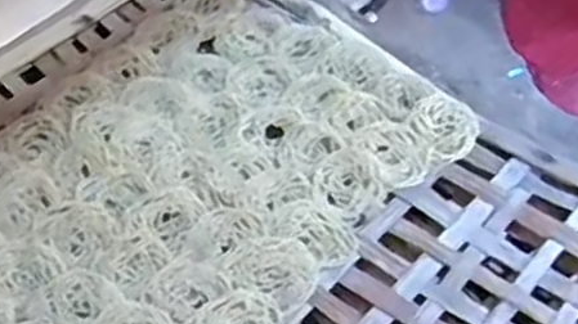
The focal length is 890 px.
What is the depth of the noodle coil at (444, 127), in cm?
84.7
